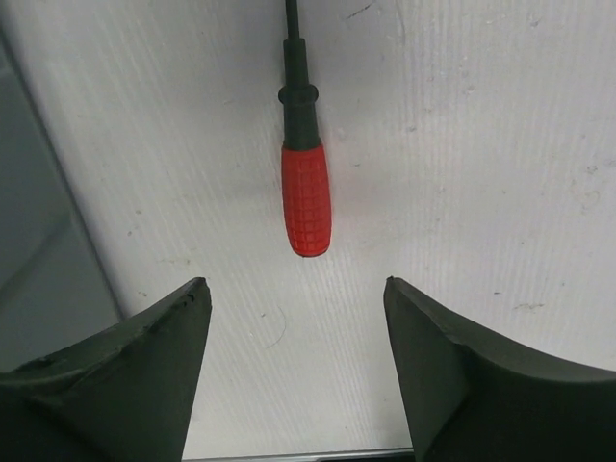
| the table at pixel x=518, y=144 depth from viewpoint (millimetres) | 192 |
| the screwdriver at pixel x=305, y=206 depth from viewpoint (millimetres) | 195 |
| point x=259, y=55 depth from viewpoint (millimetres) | 171 |
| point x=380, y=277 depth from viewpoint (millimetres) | 243 |
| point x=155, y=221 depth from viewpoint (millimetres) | 223 |
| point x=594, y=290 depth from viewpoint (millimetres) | 244 |
